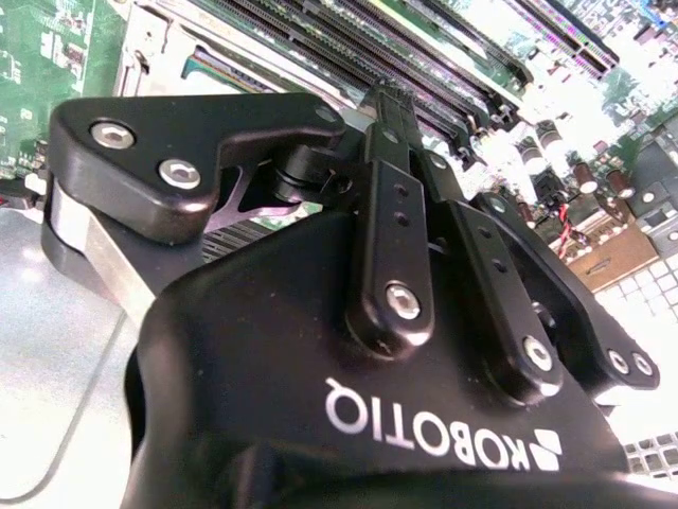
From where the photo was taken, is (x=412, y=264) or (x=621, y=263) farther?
(x=621, y=263)

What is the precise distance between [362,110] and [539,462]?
116 mm

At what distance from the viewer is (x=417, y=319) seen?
6.3 centimetres

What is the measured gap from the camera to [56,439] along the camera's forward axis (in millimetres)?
160

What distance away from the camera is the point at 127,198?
6.8 centimetres

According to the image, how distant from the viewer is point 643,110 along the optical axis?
0.156m

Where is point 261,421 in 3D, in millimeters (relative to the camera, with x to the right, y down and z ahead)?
(-9, 19, 48)

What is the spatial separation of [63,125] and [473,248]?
7.6 centimetres

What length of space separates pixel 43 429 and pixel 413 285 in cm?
16.7

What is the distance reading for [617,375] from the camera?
0.264 ft

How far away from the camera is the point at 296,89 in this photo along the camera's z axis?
0.506ft

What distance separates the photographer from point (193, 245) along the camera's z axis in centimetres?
7.6

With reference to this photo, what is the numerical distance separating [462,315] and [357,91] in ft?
0.348

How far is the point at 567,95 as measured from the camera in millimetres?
153

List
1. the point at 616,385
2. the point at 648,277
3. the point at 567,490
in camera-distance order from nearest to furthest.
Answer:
the point at 567,490, the point at 616,385, the point at 648,277

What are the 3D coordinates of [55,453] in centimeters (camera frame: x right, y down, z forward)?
(-10.7, 7.6, 15.8)

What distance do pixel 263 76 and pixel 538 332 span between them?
0.125 meters

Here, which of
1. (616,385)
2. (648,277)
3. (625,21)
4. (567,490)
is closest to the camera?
(567,490)

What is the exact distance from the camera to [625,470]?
6.7 cm

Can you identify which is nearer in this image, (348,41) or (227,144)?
(227,144)

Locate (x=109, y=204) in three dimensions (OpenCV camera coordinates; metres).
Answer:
(-0.038, -0.008, 0.070)

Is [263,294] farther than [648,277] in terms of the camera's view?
No

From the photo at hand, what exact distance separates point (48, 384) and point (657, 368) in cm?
20.4
